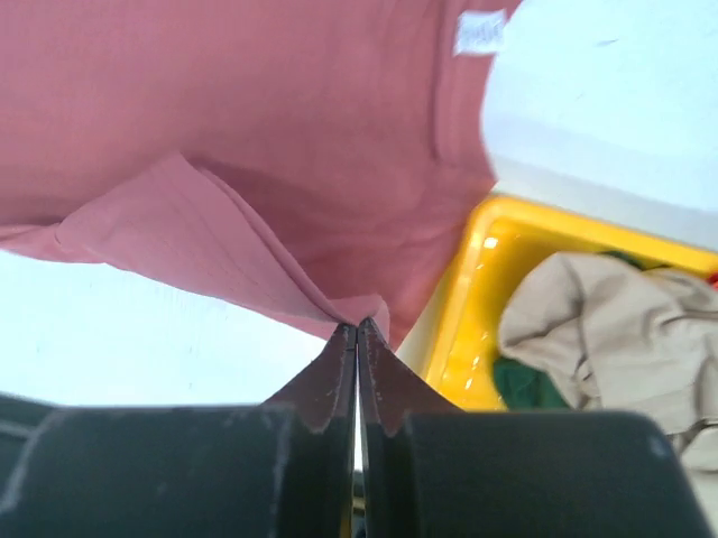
Question: What is the distance between the camera and the surface at (541, 183) in cm? Digits only.
Answer: 31.2

Question: At what distance from the camera does the surface at (92, 189) appear in cm? Digits only.
Answer: 30.0

Question: What's the camera's distance to the surface at (146, 200) in cm? Digits only.
Answer: 27.9

Question: Need depth of the surface at (513, 207) from the camera. Report lengths in cm. Digits only.
Answer: 26.0

Question: Depth of the surface at (373, 42) from the viewer in cm? Digits only.
Answer: 28.6

Question: Give me the range from the camera to the surface at (496, 203). Report lengths in cm. Digits only.
Answer: 26.0

